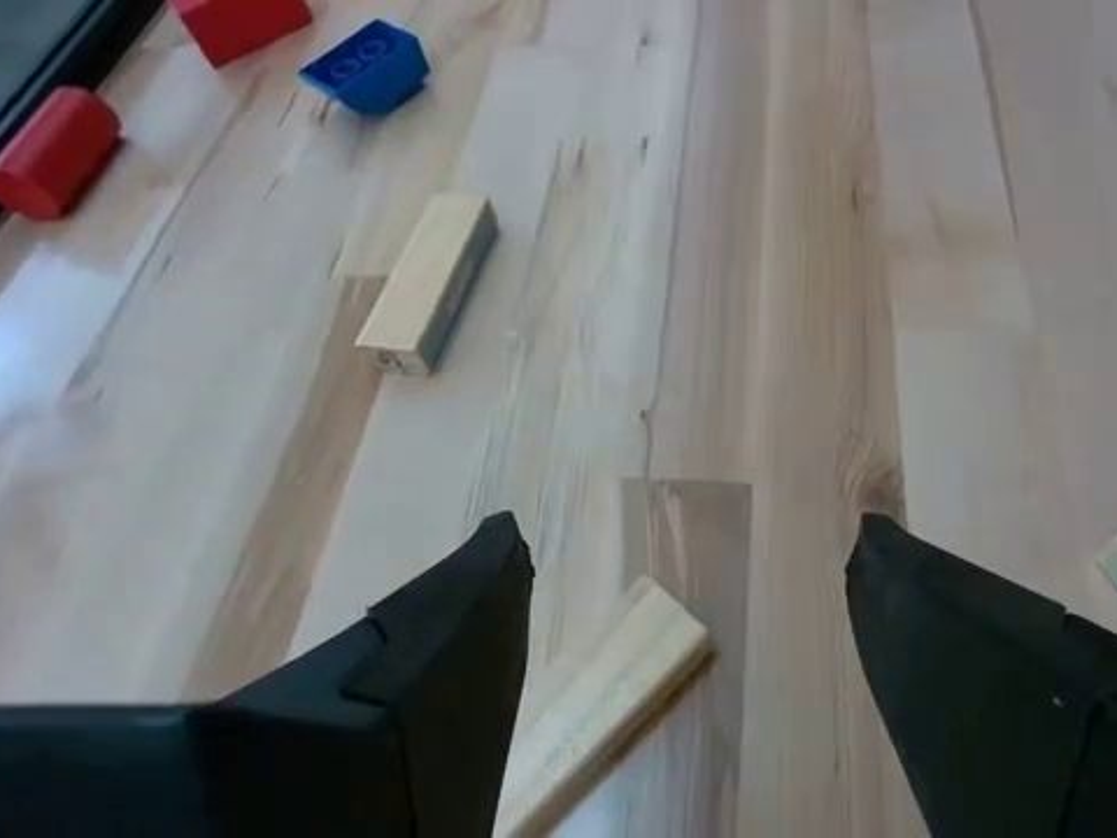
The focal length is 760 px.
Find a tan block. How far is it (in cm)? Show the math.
Position in the image: (608, 694)
Edge pixels: (559, 696), (624, 748)
Size in pixels = sqrt((624 - 559)**2 + (748 - 696)**2) = 83 px
Real size ~ 2.1 cm
Distance = focal length * real size / size in pixels = 760 * 2.1 / 83 = 19.2 cm
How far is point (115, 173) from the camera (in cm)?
36.0
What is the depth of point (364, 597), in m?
0.223
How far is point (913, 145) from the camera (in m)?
0.290
